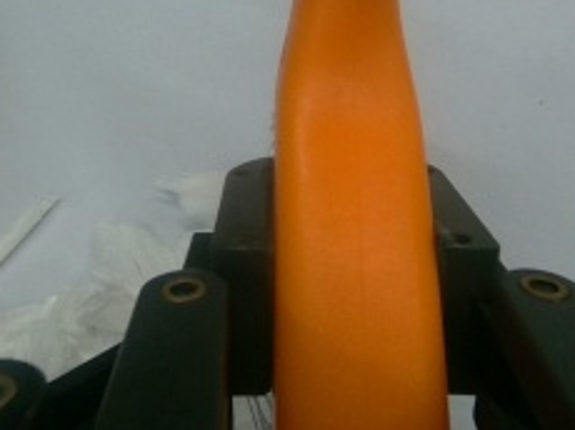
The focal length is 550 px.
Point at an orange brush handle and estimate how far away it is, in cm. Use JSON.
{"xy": [361, 388], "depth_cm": 6.9}
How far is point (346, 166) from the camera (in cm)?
8.3
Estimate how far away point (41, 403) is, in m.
0.057
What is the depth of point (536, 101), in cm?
18.3
